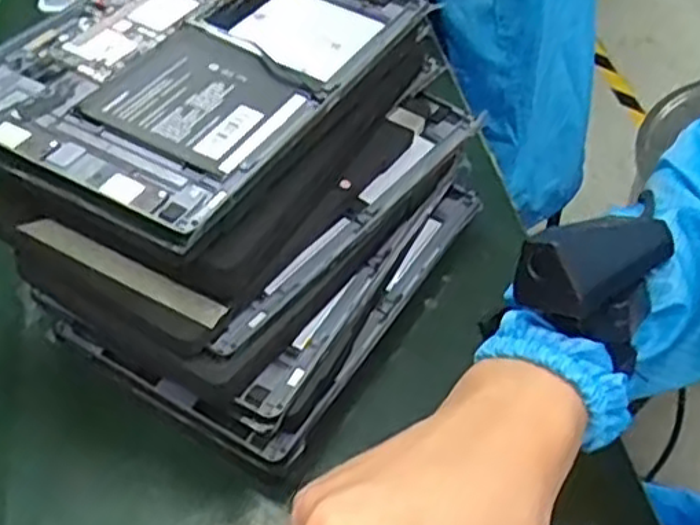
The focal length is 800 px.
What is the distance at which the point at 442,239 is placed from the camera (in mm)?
557

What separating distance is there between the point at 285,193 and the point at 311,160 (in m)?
0.032

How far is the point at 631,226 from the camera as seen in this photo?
32.8 centimetres

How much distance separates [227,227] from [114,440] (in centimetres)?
14.8

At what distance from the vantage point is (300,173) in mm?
446

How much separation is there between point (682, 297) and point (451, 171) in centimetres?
24.9

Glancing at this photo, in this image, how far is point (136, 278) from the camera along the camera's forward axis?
0.431 metres

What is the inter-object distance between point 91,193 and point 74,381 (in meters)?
0.151

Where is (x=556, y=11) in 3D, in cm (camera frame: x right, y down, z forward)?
(23.3, -28.3, 89.7)

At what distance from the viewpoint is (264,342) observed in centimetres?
42.7

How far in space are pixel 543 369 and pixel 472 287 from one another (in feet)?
0.868

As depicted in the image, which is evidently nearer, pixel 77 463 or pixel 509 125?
pixel 77 463

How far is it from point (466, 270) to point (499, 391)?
273 millimetres

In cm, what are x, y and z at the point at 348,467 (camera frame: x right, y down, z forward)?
(0.0, 7.1, 28.0)

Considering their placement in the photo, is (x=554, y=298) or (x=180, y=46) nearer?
(x=554, y=298)

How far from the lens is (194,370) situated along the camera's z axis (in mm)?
418

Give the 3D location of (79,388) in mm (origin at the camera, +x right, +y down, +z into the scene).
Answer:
(-157, 73, 477)

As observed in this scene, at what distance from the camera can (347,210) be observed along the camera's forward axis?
1.613 ft

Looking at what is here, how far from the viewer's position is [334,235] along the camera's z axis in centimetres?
47.6

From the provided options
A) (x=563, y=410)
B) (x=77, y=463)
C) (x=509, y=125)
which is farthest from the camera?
(x=509, y=125)

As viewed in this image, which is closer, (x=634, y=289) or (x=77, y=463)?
(x=634, y=289)

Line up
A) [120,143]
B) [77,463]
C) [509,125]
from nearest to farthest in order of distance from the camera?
[120,143] → [77,463] → [509,125]

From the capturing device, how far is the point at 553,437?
11.15 inches
